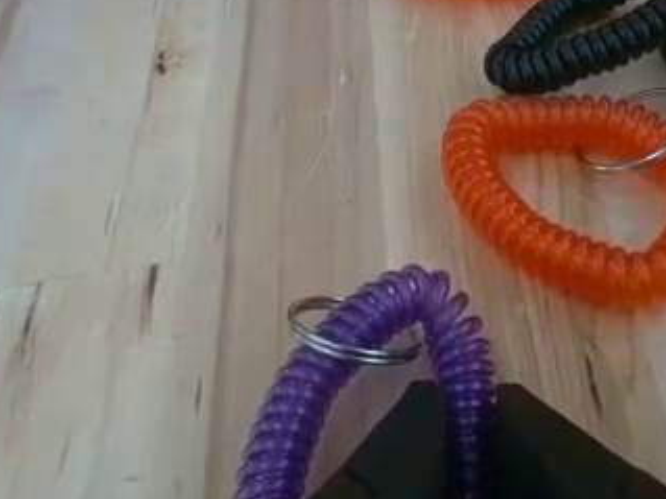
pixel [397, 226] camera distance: 14 cm
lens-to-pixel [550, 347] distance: 12 cm
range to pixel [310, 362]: 12 cm
